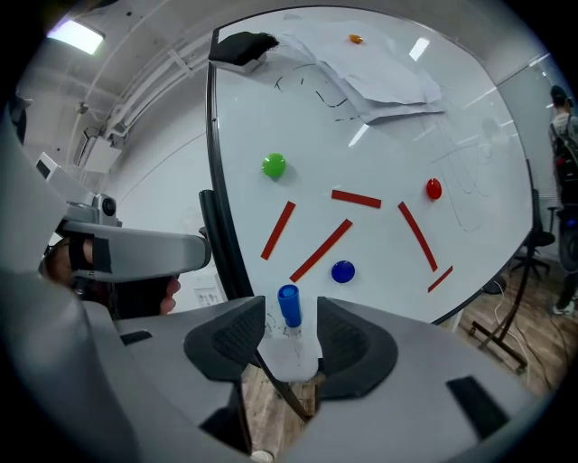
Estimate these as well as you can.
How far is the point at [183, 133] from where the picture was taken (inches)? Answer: 44.4
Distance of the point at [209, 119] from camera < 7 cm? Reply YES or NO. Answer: NO
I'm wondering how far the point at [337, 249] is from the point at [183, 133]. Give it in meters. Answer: 1.971
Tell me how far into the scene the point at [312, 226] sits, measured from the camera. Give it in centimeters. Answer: 16.3
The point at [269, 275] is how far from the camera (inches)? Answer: 6.9
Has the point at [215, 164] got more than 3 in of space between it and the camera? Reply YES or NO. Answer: YES
